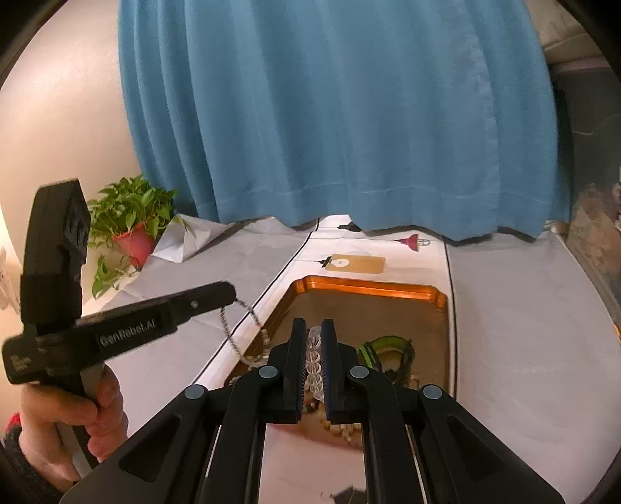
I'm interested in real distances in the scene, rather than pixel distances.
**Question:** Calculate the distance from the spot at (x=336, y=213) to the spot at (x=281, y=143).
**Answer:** 9.2 inches

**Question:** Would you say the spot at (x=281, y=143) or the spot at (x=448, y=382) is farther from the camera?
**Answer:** The spot at (x=281, y=143)

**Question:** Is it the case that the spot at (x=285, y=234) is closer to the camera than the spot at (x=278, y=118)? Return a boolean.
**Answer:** False

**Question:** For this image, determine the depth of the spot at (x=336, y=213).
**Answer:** 24.6 inches

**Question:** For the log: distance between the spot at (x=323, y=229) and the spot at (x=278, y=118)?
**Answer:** 12.1 inches

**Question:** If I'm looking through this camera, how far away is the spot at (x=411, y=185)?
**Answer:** 17.4 inches

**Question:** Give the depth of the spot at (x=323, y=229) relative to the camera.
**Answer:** 24.7 inches

